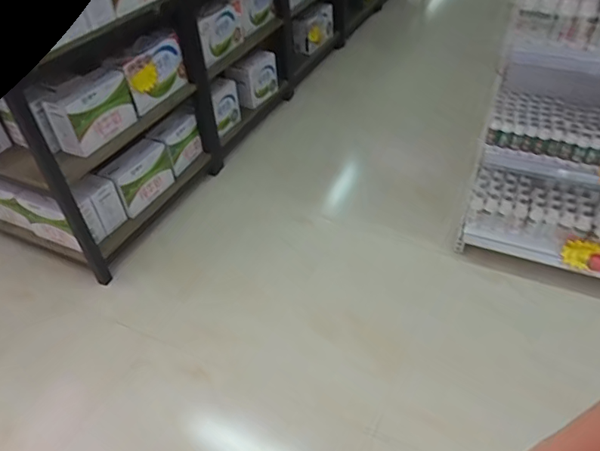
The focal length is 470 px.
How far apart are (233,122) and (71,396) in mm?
1319

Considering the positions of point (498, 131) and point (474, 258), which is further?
point (474, 258)

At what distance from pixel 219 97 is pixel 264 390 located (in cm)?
131.2

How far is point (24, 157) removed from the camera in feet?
5.161

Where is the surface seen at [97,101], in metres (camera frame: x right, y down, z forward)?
(-0.645, -0.394, 1.508)

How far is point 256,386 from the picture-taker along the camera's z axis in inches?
53.55

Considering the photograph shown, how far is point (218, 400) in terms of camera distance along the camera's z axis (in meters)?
1.390

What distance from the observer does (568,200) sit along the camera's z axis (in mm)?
1526

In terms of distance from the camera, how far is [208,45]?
1970mm

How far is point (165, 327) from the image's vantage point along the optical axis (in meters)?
1.548

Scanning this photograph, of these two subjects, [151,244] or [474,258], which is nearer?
[474,258]

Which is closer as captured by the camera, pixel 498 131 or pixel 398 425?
pixel 398 425

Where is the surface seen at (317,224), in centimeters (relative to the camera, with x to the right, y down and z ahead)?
(6.6, -0.4, 183.0)

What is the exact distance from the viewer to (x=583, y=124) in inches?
54.28

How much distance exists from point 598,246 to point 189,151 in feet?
5.025

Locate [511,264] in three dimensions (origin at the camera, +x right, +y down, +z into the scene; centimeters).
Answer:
(69.8, 12.9, 156.2)

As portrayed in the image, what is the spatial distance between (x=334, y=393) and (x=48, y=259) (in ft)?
3.916

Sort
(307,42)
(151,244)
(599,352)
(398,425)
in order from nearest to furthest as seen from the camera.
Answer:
(398,425), (599,352), (151,244), (307,42)

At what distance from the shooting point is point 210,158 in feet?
6.919

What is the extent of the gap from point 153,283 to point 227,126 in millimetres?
843

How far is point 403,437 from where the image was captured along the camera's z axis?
1247 mm

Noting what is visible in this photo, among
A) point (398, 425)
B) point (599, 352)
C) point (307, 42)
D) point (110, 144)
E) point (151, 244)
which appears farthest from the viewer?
point (307, 42)

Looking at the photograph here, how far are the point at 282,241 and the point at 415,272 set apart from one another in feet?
1.604
